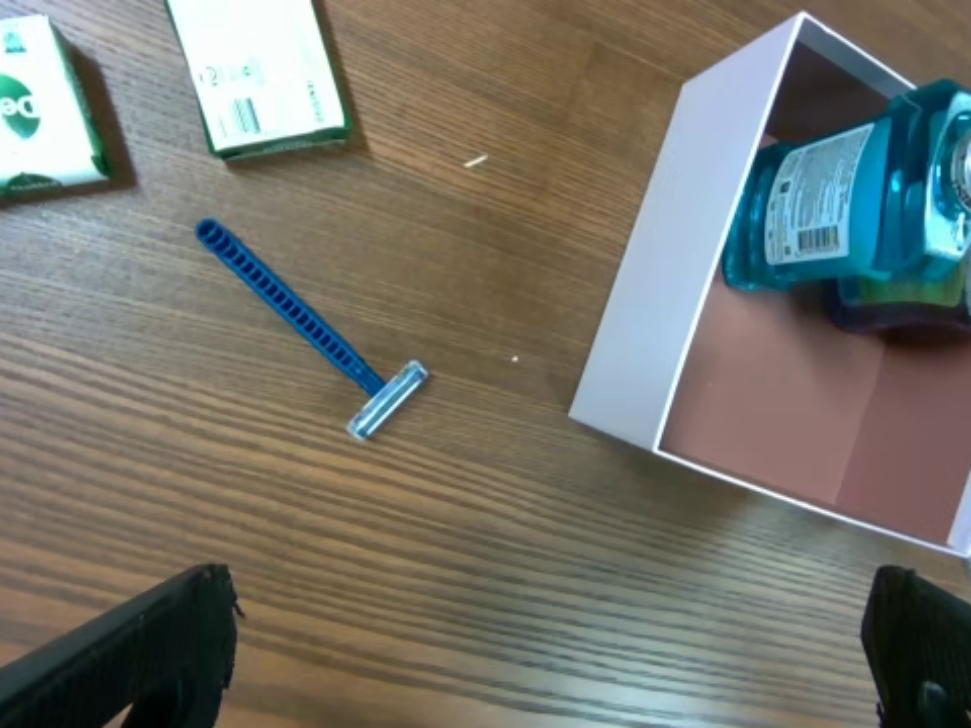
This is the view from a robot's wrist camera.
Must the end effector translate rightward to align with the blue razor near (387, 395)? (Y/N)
N.
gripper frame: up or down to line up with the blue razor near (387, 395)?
Down.
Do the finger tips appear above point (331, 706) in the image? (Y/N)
Y.
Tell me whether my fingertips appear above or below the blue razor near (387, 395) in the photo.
Below.
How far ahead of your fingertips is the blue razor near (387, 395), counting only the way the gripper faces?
0.192 metres.
